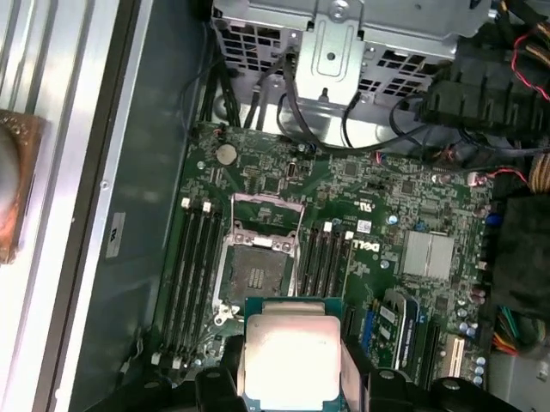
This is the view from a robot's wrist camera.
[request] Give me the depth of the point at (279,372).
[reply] 15.1cm
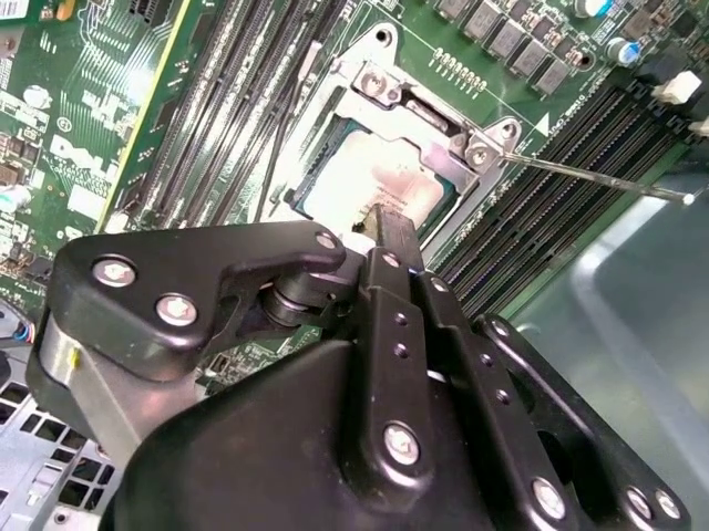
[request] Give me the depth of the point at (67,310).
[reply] 6.9cm
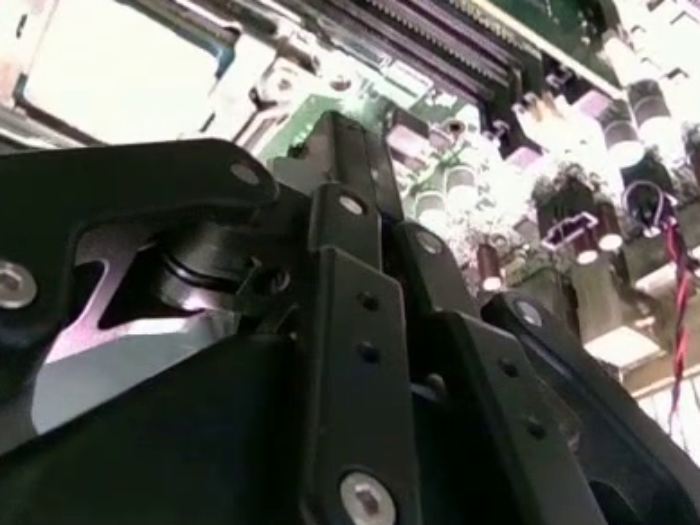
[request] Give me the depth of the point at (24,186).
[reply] 8.5cm
